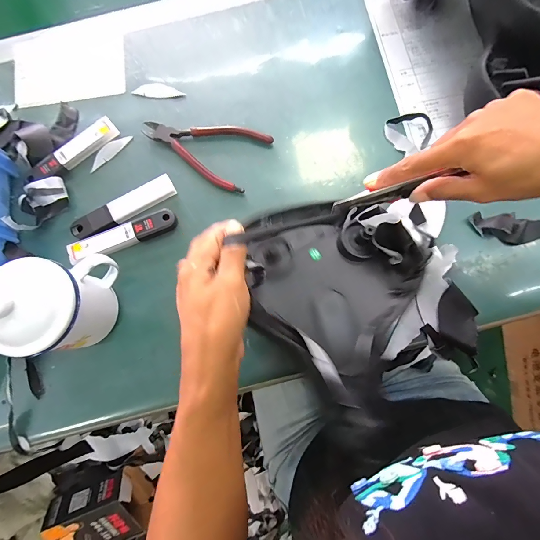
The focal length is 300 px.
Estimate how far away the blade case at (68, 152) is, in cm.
37.5
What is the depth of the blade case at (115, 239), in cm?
35.4
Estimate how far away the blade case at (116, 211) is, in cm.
35.6
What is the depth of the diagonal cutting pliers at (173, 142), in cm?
37.1
